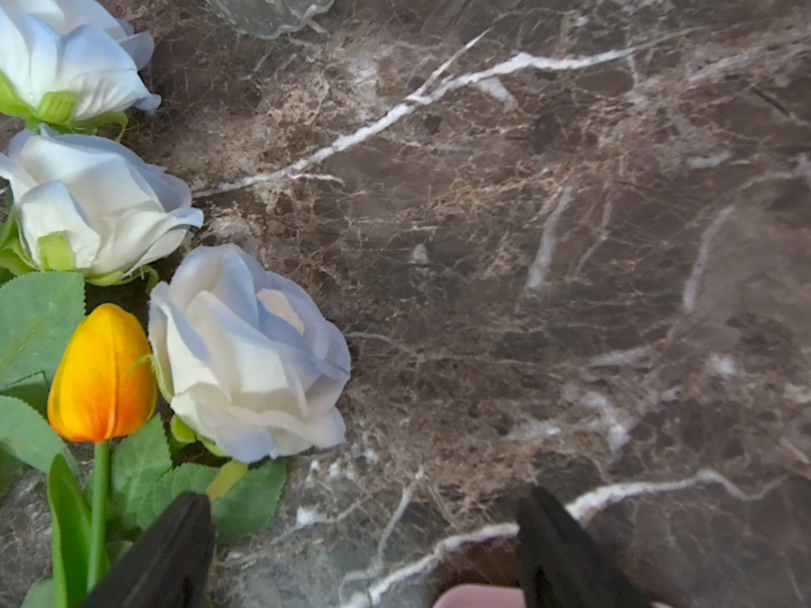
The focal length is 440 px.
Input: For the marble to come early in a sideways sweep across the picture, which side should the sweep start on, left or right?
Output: Right
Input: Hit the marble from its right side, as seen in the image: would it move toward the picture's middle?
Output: Yes
